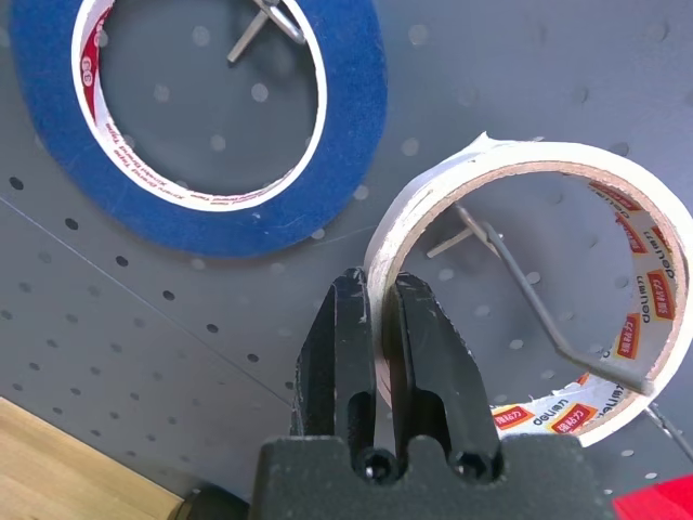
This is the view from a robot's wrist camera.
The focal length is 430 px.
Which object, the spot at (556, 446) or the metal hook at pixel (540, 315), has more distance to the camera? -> The metal hook at pixel (540, 315)
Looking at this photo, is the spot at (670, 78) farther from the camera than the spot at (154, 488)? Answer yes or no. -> No
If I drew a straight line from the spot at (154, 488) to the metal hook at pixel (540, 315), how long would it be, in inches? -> 9.6 in
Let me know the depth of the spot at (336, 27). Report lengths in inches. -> 4.9 in
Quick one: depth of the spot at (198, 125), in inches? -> 5.8 in
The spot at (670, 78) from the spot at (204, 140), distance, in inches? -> 6.0 in
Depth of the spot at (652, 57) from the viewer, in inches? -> 5.1 in
